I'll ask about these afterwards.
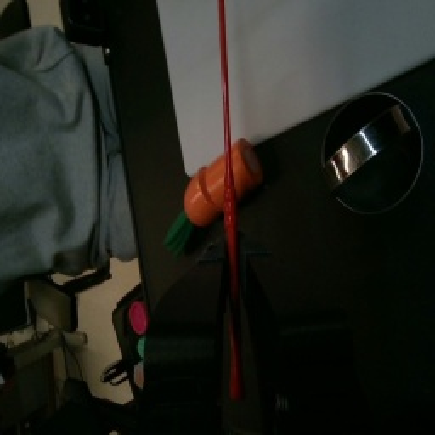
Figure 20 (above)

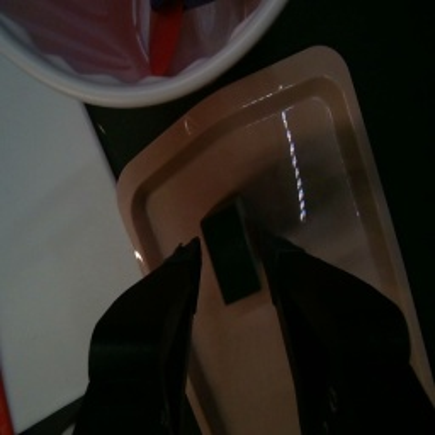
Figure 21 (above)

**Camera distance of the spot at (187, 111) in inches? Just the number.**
6.4

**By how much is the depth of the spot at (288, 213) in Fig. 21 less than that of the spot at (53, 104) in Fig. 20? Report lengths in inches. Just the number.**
14.8

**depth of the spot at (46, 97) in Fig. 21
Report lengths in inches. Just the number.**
6.6

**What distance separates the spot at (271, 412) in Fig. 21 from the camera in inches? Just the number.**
7.3

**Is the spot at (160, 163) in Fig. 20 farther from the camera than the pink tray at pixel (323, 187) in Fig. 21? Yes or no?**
Yes

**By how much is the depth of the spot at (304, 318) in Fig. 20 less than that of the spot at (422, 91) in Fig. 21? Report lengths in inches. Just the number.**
3.1

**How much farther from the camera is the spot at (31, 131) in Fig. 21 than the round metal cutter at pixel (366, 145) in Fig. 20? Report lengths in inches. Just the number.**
1.5

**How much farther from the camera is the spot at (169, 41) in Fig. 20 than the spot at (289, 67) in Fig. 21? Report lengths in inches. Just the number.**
5.4

